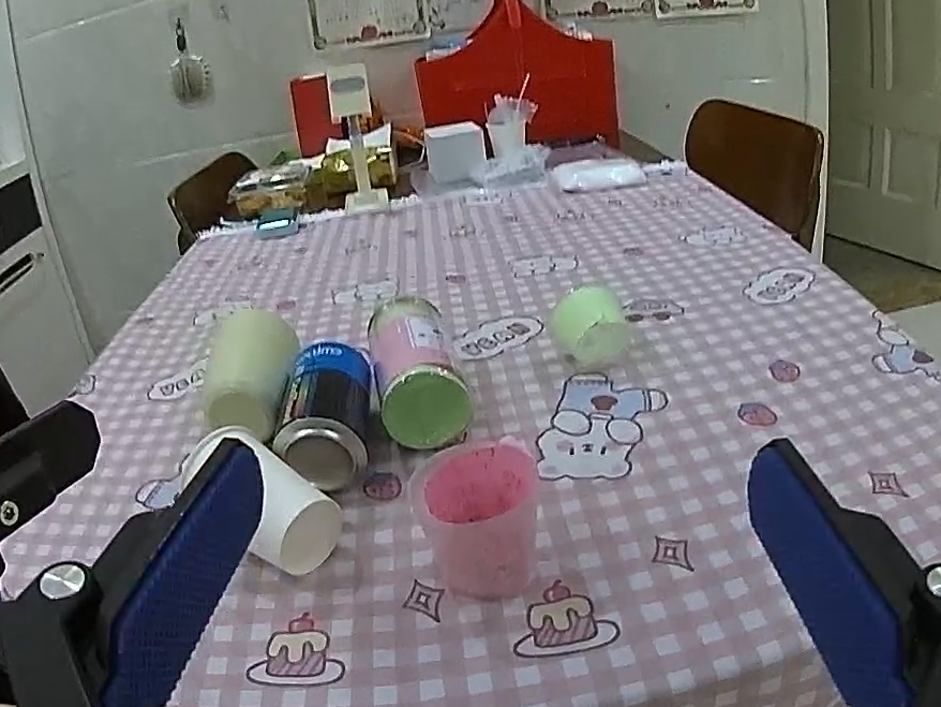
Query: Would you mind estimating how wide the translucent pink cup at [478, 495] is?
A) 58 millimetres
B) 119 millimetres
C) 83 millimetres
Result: A
